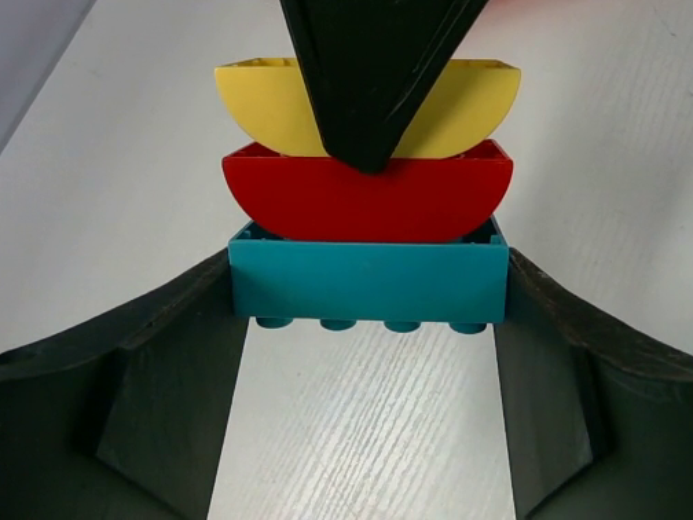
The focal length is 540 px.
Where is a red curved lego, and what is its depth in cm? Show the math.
Pixel: (299, 197)
Endpoints: (233, 193), (505, 190)
Apparent size = √((505 - 233)² + (193 - 190)²) = 272 px
Real size ≈ 5.9 cm
Distance = focal length · real size / apparent size = 540 · 5.9 / 272 = 11.7 cm
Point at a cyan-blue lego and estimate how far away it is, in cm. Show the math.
Pixel: (399, 285)
Endpoints: (233, 280), (507, 276)
Apparent size = √((507 - 233)² + (280 - 276)²) = 274 px
Real size ≈ 6.2 cm
Distance = focal length · real size / apparent size = 540 · 6.2 / 274 = 12.2 cm
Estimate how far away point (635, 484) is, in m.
0.063
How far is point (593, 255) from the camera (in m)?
0.262
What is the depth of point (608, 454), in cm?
6.5
